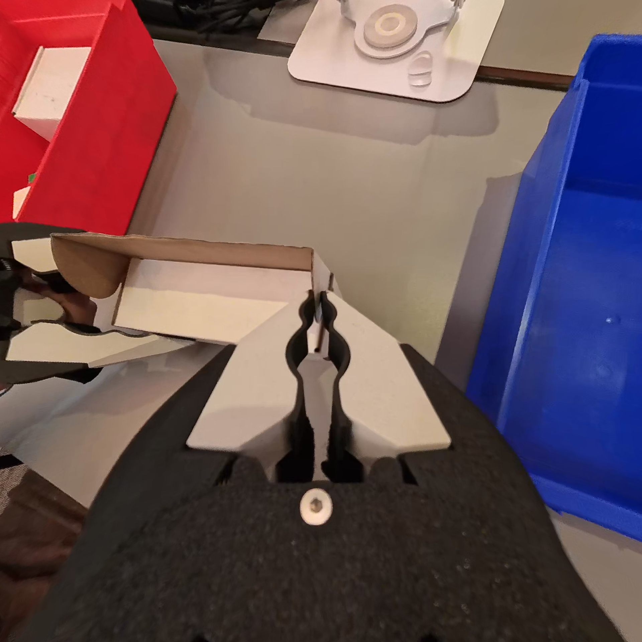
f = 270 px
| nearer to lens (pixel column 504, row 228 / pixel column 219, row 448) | pixel column 219, row 448 |
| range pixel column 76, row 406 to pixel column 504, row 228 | 489mm |
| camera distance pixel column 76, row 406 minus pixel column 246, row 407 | 229mm |
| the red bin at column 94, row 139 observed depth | 279mm |
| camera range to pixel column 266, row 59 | 359mm |
